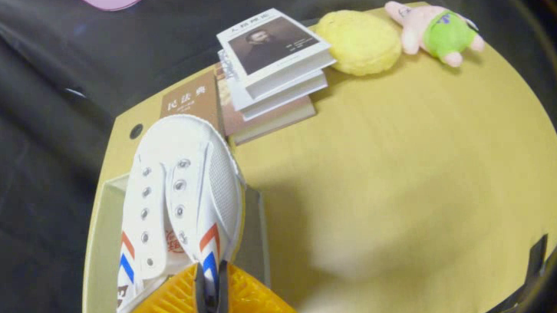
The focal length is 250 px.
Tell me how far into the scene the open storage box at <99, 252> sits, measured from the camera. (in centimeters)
26.9 cm from the camera.
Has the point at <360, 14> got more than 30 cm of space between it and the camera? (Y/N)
Y
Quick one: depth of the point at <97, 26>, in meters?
0.555 m.
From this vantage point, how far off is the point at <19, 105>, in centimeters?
Roughly 48.6 cm.
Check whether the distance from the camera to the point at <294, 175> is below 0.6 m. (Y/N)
Y
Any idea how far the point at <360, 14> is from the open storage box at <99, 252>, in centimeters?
Around 67.3 cm, point to point.
